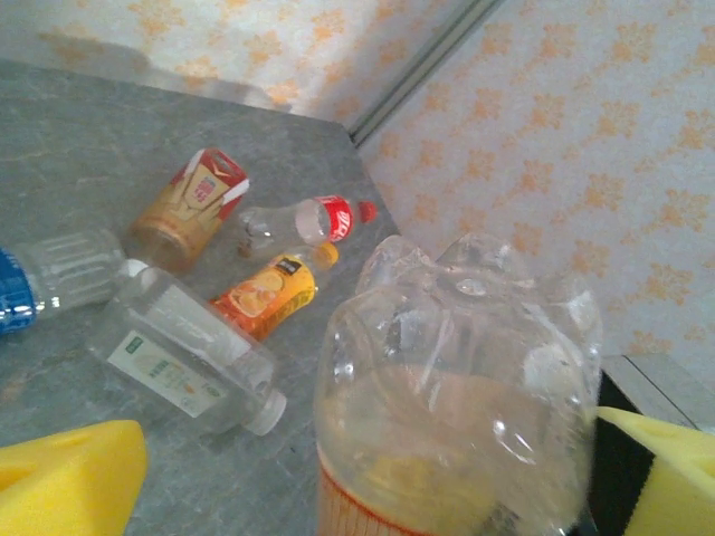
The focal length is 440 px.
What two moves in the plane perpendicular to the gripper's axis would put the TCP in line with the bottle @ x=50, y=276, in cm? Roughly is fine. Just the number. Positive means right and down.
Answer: [-23, 7]
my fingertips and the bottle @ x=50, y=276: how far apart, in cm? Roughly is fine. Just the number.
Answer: 32
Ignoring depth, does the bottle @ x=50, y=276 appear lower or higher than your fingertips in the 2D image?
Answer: higher
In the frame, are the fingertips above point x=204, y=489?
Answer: yes
